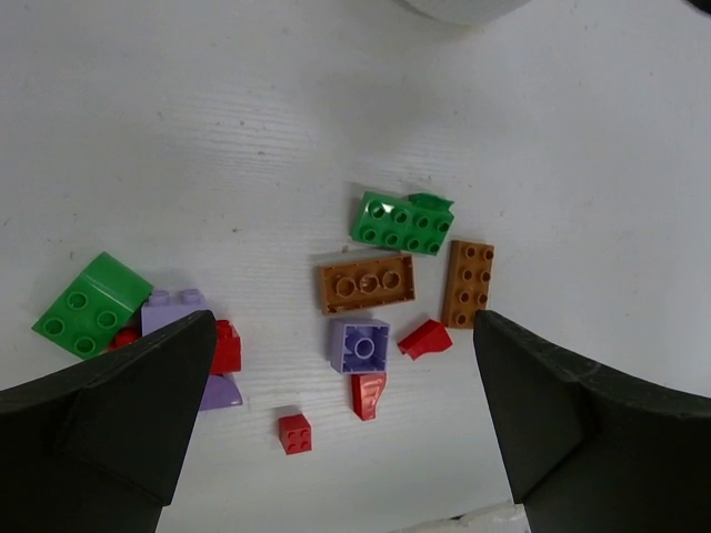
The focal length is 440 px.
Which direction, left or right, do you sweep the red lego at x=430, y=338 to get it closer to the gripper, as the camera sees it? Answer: left
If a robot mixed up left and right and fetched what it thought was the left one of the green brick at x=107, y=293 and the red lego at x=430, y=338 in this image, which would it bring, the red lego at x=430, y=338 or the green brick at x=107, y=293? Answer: the red lego
